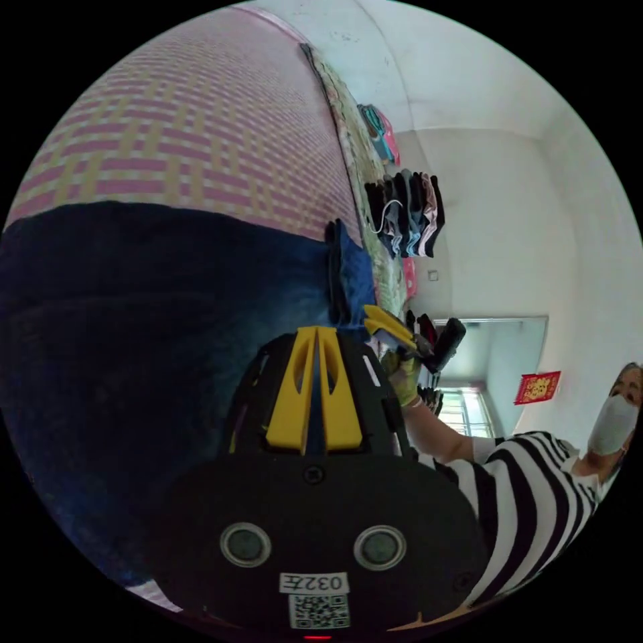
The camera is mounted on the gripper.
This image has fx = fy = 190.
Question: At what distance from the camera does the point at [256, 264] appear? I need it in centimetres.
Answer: Estimated at 16.6 cm.

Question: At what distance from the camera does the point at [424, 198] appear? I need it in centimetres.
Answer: Estimated at 47.9 cm.

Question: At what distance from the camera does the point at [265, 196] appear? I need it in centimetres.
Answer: Estimated at 18.4 cm.

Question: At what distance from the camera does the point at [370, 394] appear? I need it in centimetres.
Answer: Estimated at 7.8 cm.

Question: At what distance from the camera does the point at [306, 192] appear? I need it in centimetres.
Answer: Estimated at 26.4 cm.

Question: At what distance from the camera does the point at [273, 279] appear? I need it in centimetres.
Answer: Estimated at 18.8 cm.

